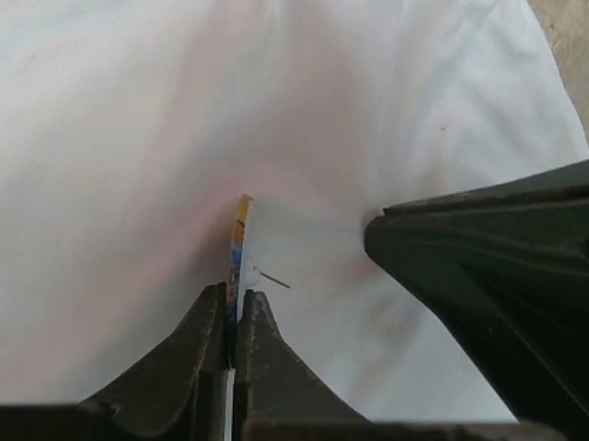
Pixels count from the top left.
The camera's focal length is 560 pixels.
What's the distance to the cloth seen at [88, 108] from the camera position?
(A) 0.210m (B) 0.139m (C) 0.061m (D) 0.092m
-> B
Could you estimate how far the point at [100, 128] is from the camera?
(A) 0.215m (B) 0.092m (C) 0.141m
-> C
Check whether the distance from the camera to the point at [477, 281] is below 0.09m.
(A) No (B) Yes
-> A
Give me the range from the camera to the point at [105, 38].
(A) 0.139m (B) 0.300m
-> A
